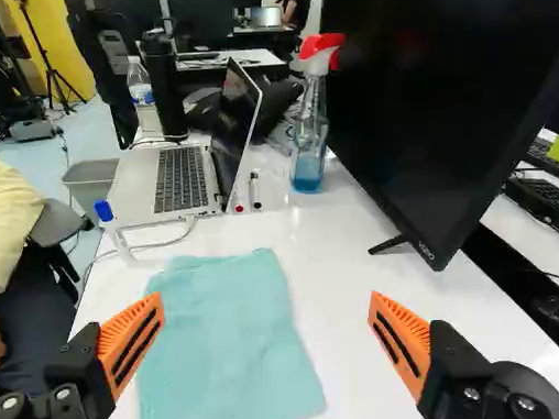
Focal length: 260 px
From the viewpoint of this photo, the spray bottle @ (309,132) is 0.517m away.
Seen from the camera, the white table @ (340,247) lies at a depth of 0.441m.
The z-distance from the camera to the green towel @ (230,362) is 0.270m.
